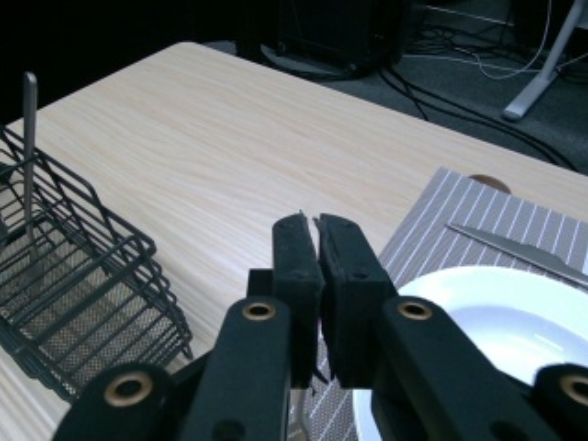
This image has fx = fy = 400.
1. camera to the point at 454,160 distance pls
In centimetres, please.
46.0
2. Does the point at 173,135 lie farther from the camera than the point at 254,219?
yes
3. What distance is the point at 32,324 from the camera at (centimetres)?
31.4
4. Could you estimate how far the point at 282,313 is from the camera (centimetres)?
7.1
5. which is nearer, the point at 342,83 or the point at 487,248
point at 487,248
